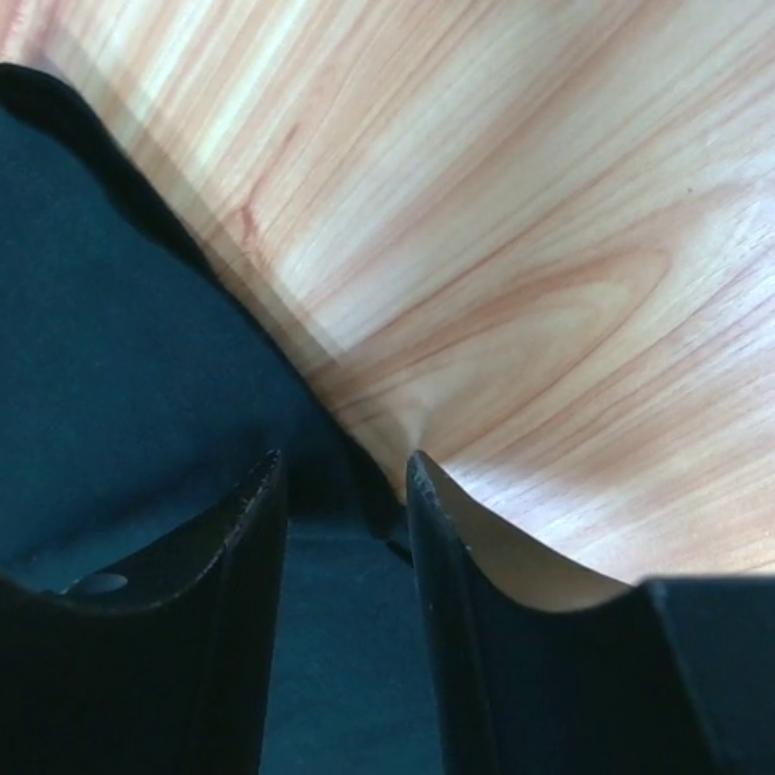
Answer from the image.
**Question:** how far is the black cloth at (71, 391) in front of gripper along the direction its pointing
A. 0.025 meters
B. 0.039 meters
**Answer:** B

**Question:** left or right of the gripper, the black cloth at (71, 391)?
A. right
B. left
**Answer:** B

